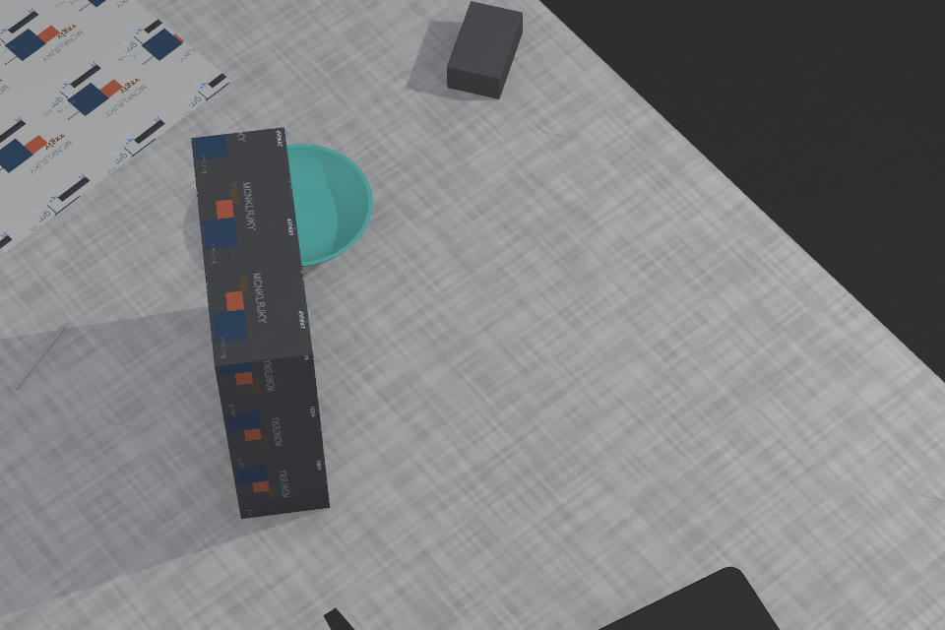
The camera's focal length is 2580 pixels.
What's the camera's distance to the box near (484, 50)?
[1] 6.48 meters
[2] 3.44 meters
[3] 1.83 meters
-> 3
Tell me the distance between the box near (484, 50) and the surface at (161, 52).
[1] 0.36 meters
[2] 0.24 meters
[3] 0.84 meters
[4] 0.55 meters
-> 2
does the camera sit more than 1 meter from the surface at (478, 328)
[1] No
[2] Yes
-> 2
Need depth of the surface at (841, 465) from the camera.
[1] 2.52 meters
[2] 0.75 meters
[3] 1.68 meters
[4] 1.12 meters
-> 3
